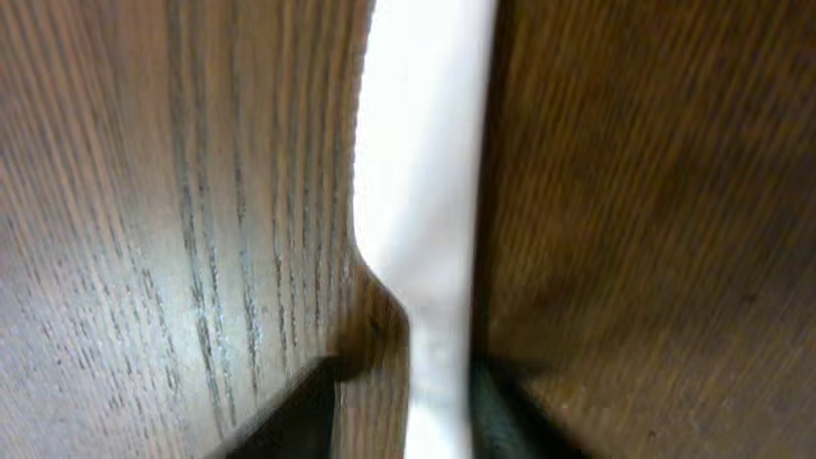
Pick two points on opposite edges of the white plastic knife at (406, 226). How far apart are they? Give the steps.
Real size ≈ 2.3 cm
Edges: (353, 224), (473, 230)
Apparent size = √((473 - 353)² + (230 - 224)²) = 120 px
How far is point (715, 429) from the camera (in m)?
0.101
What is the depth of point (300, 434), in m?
0.064
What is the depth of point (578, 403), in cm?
10.0
